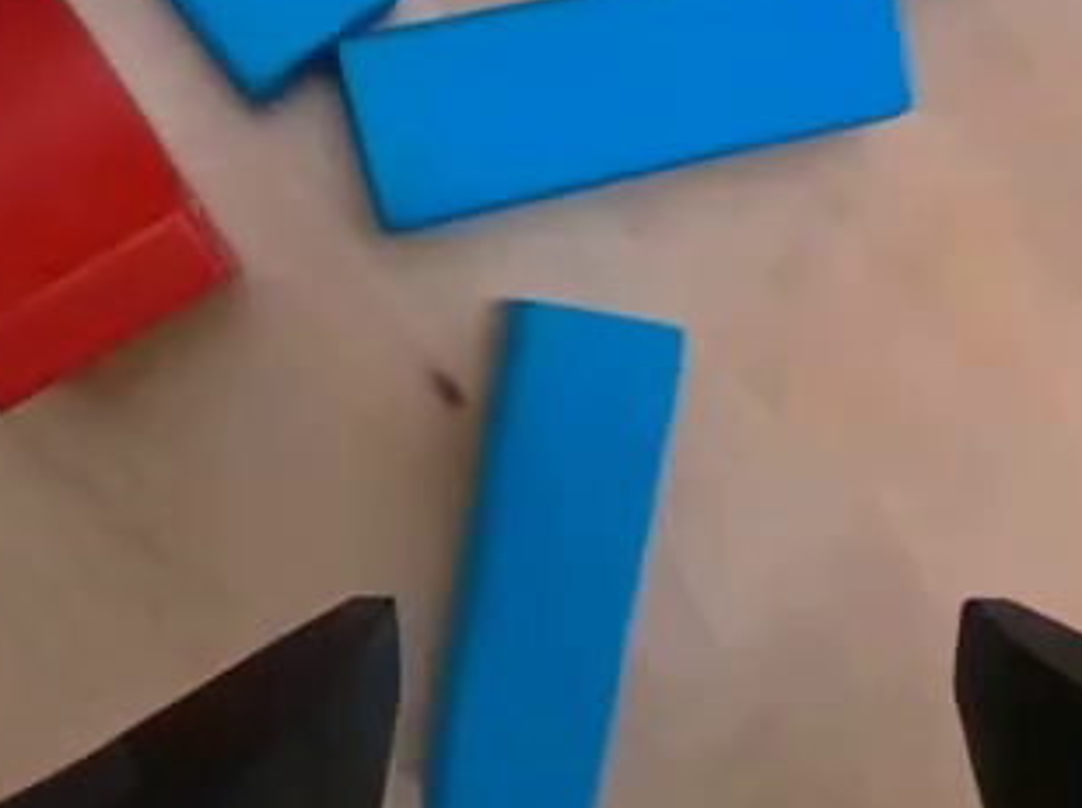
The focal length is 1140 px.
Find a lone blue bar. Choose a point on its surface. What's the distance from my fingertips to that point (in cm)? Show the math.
Where the fingertips would meet: pixel (681, 636), depth ≈ 10.9 cm
Lone blue bar: pixel (551, 564), depth ≈ 15.7 cm
Forward = object depth - fingertip depth = 15.7 - 10.9 = 4.8 cm
Right of the fingertips ≈ -1.3 cm
Down from the fingertips ≈ -0.2 cm
Straight-line distance = √(forward² + right² + down²) = √(4.8² + (-1.3)² + (-0.2)²) = 5.0 cm
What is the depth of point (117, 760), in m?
0.071
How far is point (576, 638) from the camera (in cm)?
15.9
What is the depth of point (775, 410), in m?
0.176
